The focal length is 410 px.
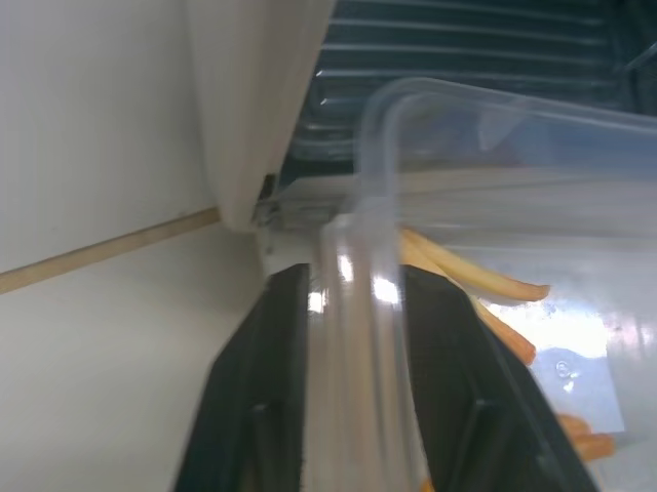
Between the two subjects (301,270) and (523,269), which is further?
(523,269)

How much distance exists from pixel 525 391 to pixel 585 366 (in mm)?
137

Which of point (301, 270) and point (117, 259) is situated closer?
point (301, 270)

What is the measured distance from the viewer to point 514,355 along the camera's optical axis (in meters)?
0.067

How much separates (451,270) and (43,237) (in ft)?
0.505

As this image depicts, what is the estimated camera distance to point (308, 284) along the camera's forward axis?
0.083 metres

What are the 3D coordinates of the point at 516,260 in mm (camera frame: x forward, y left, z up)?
(170, -79, -6)

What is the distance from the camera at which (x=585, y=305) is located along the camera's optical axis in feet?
0.580

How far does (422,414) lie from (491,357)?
1.9cm

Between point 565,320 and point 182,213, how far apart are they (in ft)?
0.551

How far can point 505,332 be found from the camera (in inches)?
5.37

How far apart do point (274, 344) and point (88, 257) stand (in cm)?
12.2

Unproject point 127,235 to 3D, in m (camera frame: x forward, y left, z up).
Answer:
(0.161, 0.080, 0.005)

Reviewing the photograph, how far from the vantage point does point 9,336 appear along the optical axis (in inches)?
5.60

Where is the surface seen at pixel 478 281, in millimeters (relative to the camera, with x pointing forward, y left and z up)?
(149, -55, -12)

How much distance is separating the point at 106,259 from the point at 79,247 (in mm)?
11

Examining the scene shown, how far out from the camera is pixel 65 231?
0.157 metres

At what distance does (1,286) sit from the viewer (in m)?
0.147

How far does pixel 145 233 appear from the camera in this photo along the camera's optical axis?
162mm

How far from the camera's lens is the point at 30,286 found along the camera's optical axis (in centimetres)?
14.9
